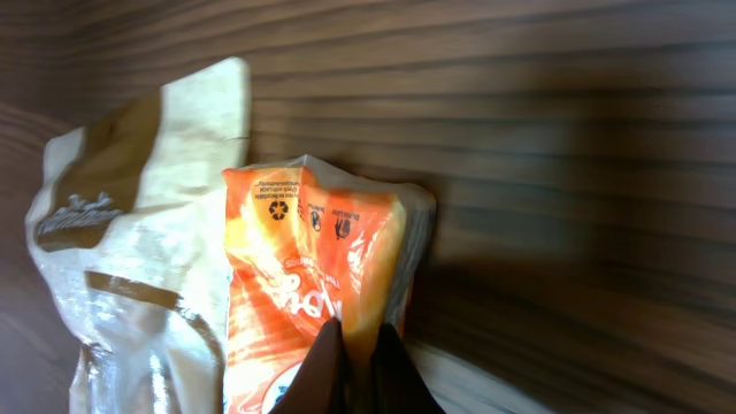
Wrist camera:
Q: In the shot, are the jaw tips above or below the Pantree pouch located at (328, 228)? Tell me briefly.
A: In the shot, the jaw tips are below the Pantree pouch located at (328, 228).
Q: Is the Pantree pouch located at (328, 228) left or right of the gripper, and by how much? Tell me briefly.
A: Estimate: 0.8 cm to the left.
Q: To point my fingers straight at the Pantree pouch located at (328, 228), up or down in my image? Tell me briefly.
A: Up, in the camera frame.
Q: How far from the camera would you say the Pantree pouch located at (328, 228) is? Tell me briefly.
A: It's about 8.5 cm away.
